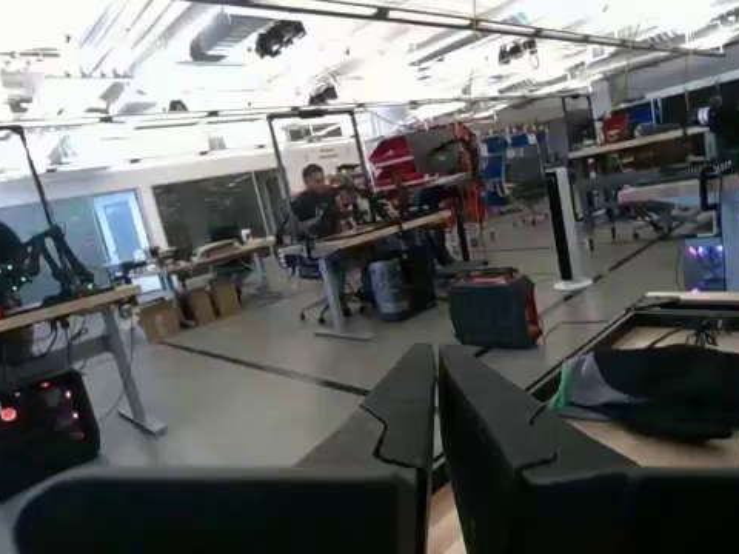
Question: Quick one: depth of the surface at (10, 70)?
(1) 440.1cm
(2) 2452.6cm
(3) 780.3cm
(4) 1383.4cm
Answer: 1

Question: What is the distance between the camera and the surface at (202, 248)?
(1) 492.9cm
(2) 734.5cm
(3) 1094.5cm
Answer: 1

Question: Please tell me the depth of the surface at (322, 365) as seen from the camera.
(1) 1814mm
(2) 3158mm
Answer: 2

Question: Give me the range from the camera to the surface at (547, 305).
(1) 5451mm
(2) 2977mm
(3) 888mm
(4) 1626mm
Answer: 2

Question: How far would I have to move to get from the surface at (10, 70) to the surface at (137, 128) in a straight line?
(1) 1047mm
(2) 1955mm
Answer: 1

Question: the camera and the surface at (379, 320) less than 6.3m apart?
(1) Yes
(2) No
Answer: 1

